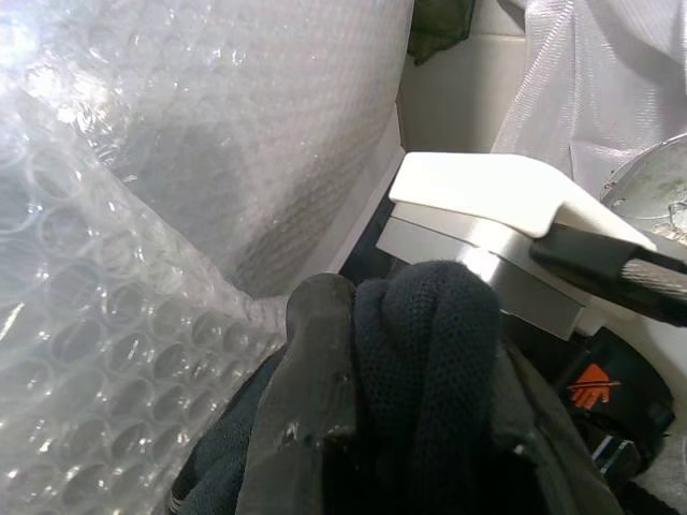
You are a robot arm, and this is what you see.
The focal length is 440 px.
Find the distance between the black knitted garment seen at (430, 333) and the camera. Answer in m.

0.062

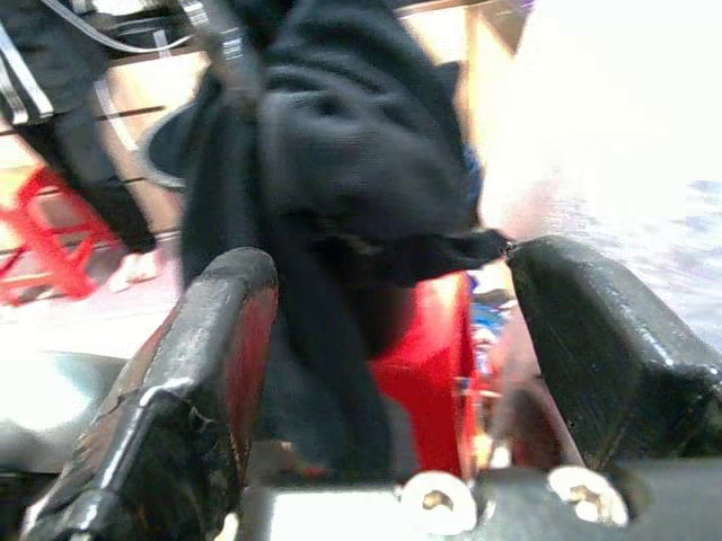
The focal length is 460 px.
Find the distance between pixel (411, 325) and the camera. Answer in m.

0.495

